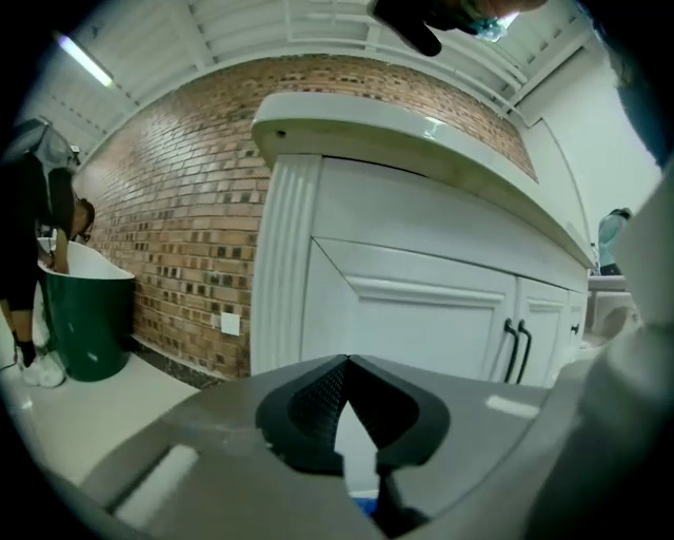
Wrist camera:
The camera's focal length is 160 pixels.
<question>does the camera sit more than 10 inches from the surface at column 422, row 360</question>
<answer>No.</answer>
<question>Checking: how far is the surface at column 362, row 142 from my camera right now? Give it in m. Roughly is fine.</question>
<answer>The surface at column 362, row 142 sits about 0.12 metres away.</answer>
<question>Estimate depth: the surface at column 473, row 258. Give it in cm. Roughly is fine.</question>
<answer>It's roughly 16 centimetres from the lens.</answer>
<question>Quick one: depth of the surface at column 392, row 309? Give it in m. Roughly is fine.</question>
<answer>It's roughly 0.15 metres from the lens.</answer>
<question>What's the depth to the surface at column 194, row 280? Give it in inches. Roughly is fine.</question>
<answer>Estimated at 23 inches.</answer>
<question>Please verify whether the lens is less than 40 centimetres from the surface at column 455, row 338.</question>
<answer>Yes.</answer>
